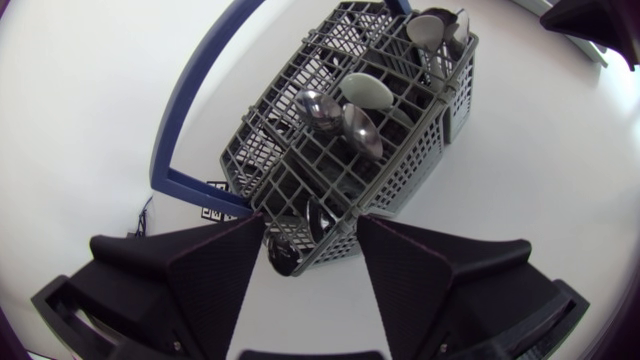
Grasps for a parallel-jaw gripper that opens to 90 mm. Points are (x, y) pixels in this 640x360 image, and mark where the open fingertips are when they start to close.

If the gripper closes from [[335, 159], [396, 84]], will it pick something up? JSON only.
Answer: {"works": true}

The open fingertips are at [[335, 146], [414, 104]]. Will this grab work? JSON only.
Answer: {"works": true}

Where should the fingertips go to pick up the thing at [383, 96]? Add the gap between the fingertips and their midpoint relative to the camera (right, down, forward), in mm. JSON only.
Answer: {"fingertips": [[338, 144], [404, 97]], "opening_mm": 46, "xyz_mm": [34, -23, 120]}

